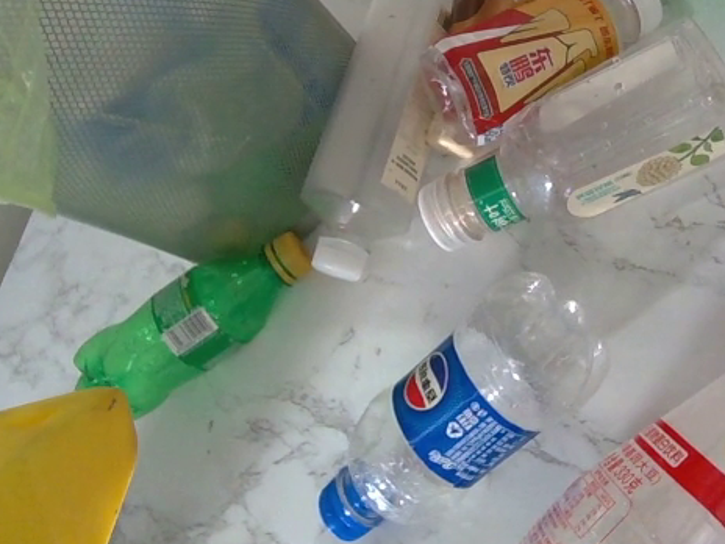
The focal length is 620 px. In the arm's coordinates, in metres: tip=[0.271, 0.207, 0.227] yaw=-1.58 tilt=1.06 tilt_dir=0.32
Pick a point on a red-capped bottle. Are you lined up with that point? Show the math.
Red-capped bottle: at (678, 457)
Where the gripper would land, going straight down: (669, 500)
Error right in the image ≈ 0.005 m
Error up in the image ≈ 0.014 m
Image right, in the arm's axes = (cos(yaw), sin(yaw)) = (cos(-1.58), sin(-1.58)) = (-0.009, -1.000)
Image up, in the arm's axes = (-sin(yaw), cos(yaw)) = (1.000, -0.009)
Move = error right * image right + error up * image up = 0.005 * (-0.009, -1.000) + 0.014 * (1.000, -0.009) = (0.014, -0.005) m
Target = tip + move = (0.271, 0.207) + (0.014, -0.005) = (0.285, 0.202) m
Distance to move = sqrt(0.014^2 + (-0.005)^2) = 0.015 m
Lined up (within 0.02 m)? 0.015 < 0.02, so yes
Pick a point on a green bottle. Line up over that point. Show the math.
Green bottle: at (178, 332)
Where the gripper would land, going straight down: (669, 500)
Error right in the image ≈ -0.268 m
Error up in the image ≈ 0.101 m
Image right, in the arm's axes = (cos(yaw), sin(yaw)) = (cos(-1.58), sin(-1.58)) = (-0.009, -1.000)
Image up, in the arm's axes = (-sin(yaw), cos(yaw)) = (1.000, -0.009)
Move = error right * image right + error up * image up = -0.268 * (-0.009, -1.000) + 0.101 * (1.000, -0.009) = (0.103, 0.267) m
Target = tip + move = (0.271, 0.207) + (0.103, 0.267) = (0.374, 0.474) m
Distance to move = sqrt(0.103^2 + 0.267^2) = 0.286 m
Lined up before moving (within 0.02 m)? 0.286 >= 0.02, so no
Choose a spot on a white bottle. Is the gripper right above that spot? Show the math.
White bottle: at (374, 105)
Where the gripper would land, going straight down: (669, 500)
Error right in the image ≈ -0.130 m
Error up in the image ≈ 0.219 m
Image right, in the arm's axes = (cos(yaw), sin(yaw)) = (cos(-1.58), sin(-1.58)) = (-0.009, -1.000)
Image up, in the arm's axes = (-sin(yaw), cos(yaw)) = (1.000, -0.009)
Move = error right * image right + error up * image up = -0.130 * (-0.009, -1.000) + 0.219 * (1.000, -0.009) = (0.220, 0.128) m
Target = tip + move = (0.271, 0.207) + (0.220, 0.128) = (0.491, 0.335) m
Distance to move = sqrt(0.220^2 + 0.128^2) = 0.255 m
Lined up (within 0.02 m)? 0.255 >= 0.02, so no
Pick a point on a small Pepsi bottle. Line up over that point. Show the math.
Small Pepsi bottle: at (452, 425)
Where the gripper would land, going straight down: (669, 500)
Error right in the image ≈ -0.081 m
Error up in the image ≈ 0.030 m
Image right, in the arm's axes = (cos(yaw), sin(yaw)) = (cos(-1.58), sin(-1.58)) = (-0.009, -1.000)
Image up, in the arm's axes = (-sin(yaw), cos(yaw)) = (1.000, -0.009)
Move = error right * image right + error up * image up = -0.081 * (-0.009, -1.000) + 0.030 * (1.000, -0.009) = (0.031, 0.081) m
Target = tip + move = (0.271, 0.207) + (0.031, 0.081) = (0.302, 0.288) m
Distance to move = sqrt(0.031^2 + 0.081^2) = 0.087 m
Lined up before moving (within 0.02 m)? 0.087 >= 0.02, so no
